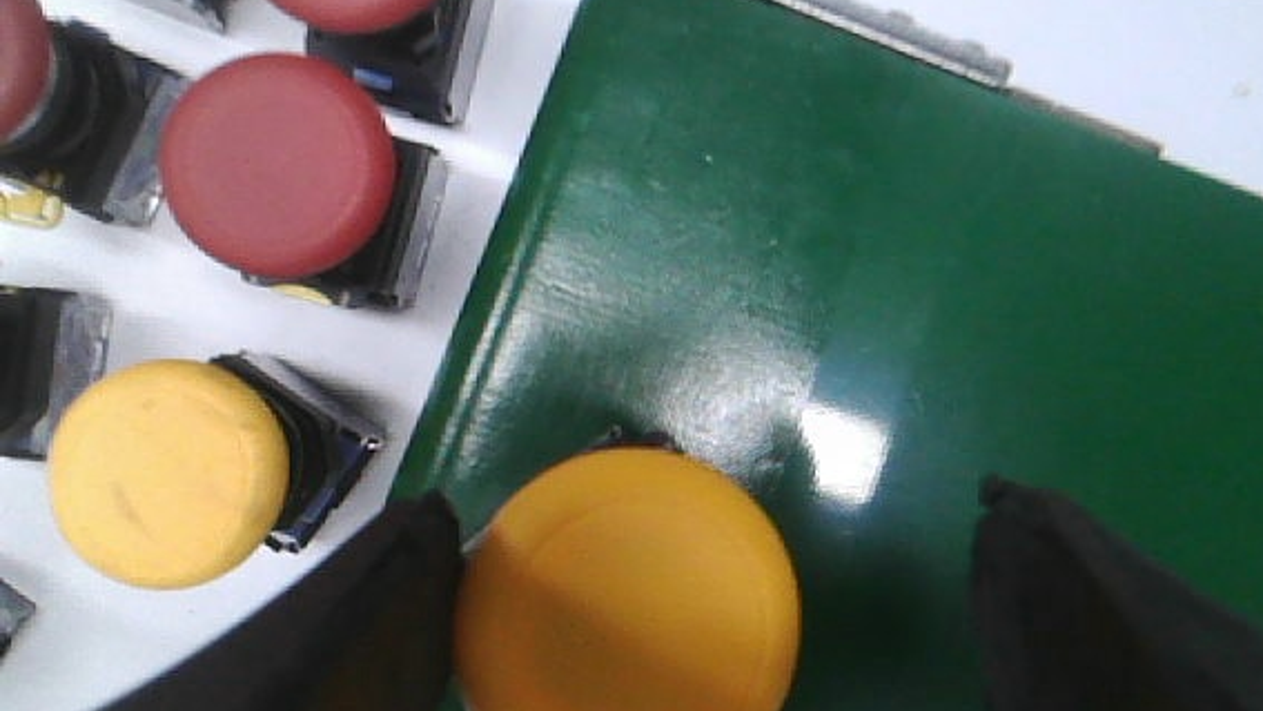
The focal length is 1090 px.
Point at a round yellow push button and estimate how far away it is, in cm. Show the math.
Location: (624, 656)
Edge pixels: (455, 629), (800, 629)
Apparent size = 800 − 455 = 345 px
Actual size ≈ 4.0 cm
Distance from the camera = focal length × actual size / apparent size = 1090 × 4.0 / 345 = 12.6 cm
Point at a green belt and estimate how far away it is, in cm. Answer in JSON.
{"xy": [1070, 408], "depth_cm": 20.3}
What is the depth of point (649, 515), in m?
0.12
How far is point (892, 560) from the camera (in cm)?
19.9
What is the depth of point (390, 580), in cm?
10.1
